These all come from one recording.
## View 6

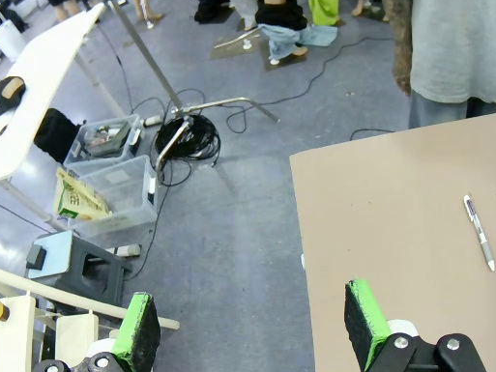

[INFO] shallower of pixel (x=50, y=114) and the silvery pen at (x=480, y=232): silvery pen at (x=480, y=232)
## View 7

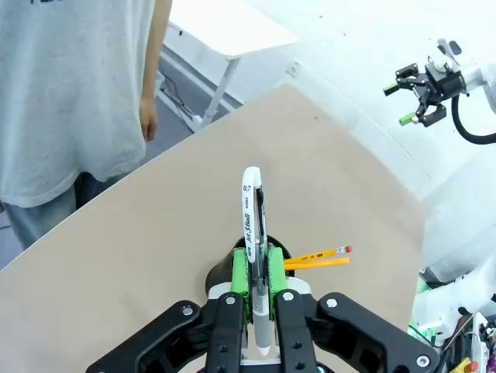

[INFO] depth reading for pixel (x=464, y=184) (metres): 1.4
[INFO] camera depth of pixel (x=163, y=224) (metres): 0.4
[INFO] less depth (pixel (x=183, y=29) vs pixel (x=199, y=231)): pixel (x=199, y=231)
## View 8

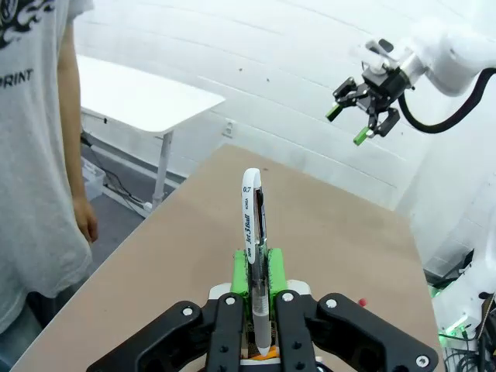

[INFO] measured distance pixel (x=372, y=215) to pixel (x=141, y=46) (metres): 1.7
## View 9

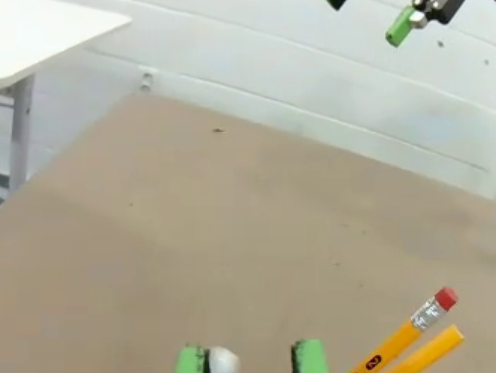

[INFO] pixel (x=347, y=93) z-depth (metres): 1.7
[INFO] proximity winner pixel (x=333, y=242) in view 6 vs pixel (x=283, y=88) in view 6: pixel (x=333, y=242) in view 6
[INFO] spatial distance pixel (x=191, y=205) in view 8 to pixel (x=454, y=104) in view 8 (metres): 1.6
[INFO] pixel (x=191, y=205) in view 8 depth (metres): 0.5
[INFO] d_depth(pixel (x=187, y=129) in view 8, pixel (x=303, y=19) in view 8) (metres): 0.5
